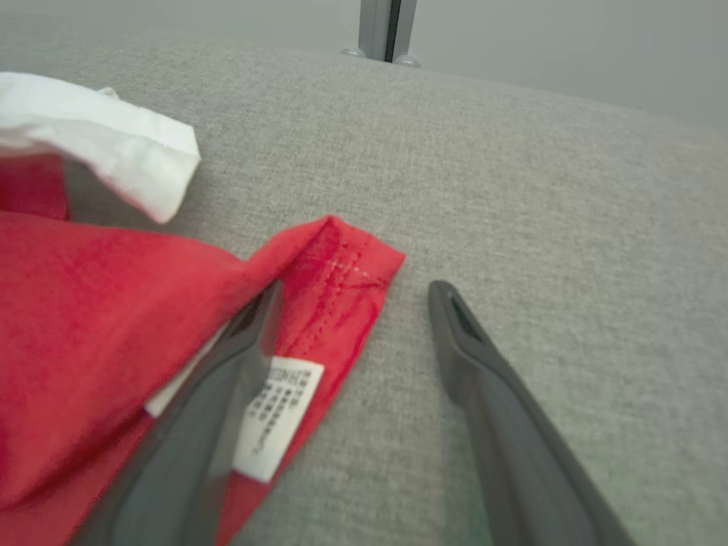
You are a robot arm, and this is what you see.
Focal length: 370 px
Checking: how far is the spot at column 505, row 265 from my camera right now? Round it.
about 4 inches
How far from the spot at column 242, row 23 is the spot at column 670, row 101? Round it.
about 21 inches
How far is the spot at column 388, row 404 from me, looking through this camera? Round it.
about 3 inches
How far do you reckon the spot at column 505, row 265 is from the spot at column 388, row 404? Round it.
about 2 inches
